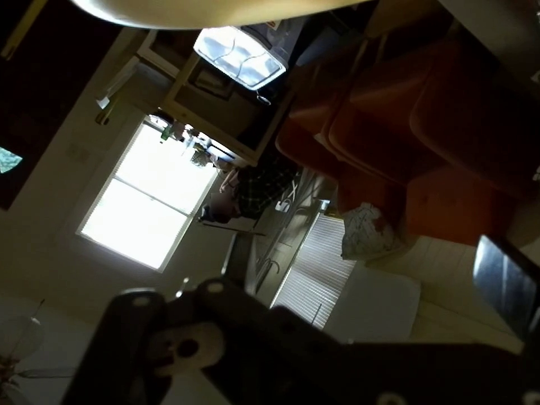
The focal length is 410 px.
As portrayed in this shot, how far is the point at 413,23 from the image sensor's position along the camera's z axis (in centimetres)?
200.4

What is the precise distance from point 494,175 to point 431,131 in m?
0.36

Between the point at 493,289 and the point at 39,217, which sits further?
the point at 39,217

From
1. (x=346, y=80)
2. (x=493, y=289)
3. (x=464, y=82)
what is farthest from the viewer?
(x=346, y=80)

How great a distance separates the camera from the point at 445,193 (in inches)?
77.99

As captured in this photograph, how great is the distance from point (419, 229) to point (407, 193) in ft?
0.69

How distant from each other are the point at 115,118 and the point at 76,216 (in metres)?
0.94

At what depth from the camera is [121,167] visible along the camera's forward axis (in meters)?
3.84

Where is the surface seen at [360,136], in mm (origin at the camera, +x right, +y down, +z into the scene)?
(474, -342, 2133)

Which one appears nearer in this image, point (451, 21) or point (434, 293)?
point (451, 21)

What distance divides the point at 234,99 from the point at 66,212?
1817mm

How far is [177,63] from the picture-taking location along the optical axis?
338.1 centimetres

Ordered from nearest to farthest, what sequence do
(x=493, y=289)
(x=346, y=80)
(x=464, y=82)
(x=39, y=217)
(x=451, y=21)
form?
(x=493, y=289) → (x=464, y=82) → (x=451, y=21) → (x=346, y=80) → (x=39, y=217)

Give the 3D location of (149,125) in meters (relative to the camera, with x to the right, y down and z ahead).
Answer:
(-1.090, -0.696, 3.788)

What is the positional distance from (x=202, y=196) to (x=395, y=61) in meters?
2.58

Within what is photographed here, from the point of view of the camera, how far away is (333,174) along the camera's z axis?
2847 millimetres

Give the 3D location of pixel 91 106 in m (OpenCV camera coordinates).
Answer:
(-1.558, -0.840, 3.678)

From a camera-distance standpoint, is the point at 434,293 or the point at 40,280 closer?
the point at 434,293

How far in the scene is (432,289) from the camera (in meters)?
2.05

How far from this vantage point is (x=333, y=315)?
2.62 m

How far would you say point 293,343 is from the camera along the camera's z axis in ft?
0.28

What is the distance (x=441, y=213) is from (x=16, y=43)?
9.549ft

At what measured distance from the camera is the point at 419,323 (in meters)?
2.01
